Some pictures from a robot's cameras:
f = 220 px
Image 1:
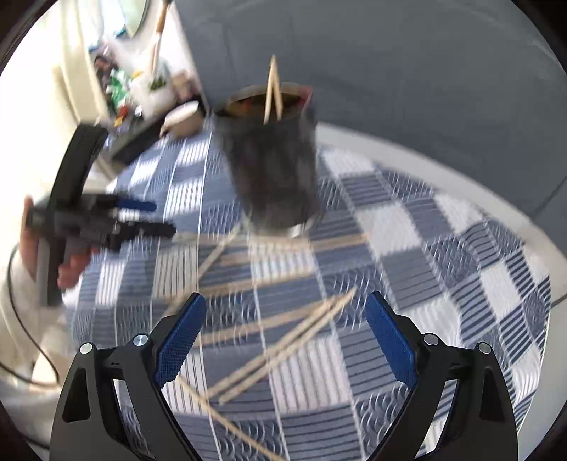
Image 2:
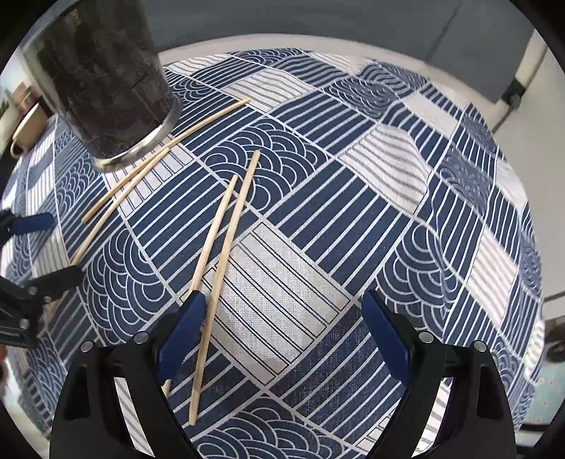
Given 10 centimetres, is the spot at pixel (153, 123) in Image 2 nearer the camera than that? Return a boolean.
false
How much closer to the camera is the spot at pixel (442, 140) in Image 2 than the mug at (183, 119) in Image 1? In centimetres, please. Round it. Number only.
27
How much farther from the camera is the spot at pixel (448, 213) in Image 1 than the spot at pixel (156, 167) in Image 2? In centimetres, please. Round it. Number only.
11
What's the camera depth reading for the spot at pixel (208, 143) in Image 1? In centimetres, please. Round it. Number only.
46
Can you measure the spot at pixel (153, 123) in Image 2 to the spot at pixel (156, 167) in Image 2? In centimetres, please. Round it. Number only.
4
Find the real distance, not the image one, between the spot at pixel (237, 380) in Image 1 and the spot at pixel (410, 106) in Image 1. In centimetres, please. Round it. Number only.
46
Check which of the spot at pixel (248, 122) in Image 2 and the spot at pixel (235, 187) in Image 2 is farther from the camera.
spot at pixel (248, 122) in Image 2
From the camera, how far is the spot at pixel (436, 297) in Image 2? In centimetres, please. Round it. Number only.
12
